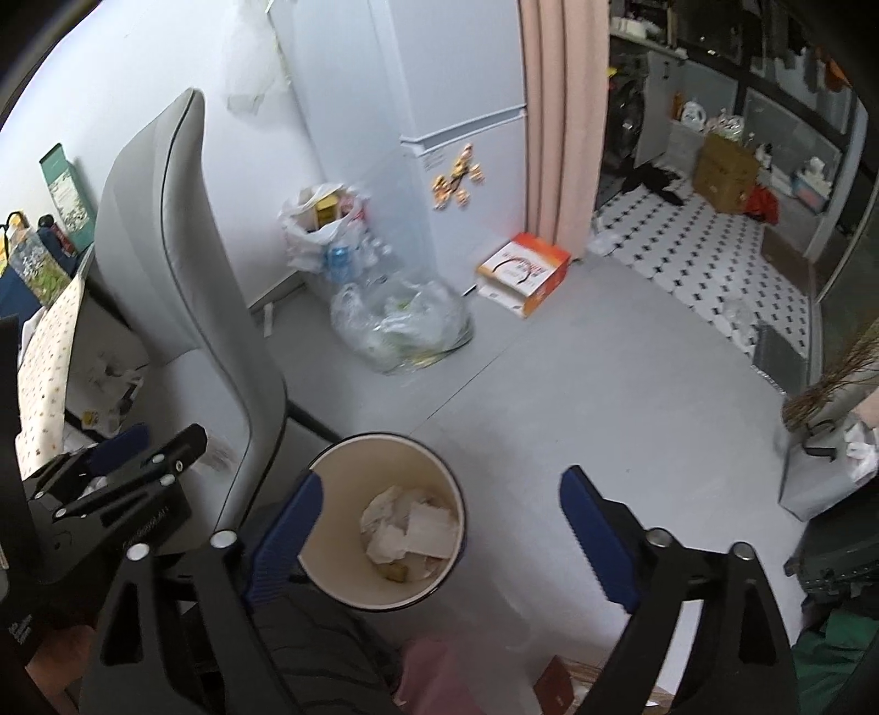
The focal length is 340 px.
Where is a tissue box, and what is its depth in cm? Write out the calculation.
Position in the image: (526, 269)
Edges: (492, 256), (554, 289)
Span in pixels = sqrt((554 - 492)^2 + (289 - 256)^2) = 70 px
Physical span: about 22.9 cm
Distance = focal length * physical span / span in pixels = 340 * 22.9 / 70 = 111.2 cm
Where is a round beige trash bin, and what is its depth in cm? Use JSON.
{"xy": [358, 467], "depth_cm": 51.2}
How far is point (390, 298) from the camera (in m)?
0.886
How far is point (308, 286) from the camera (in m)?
1.272
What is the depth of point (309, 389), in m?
1.010
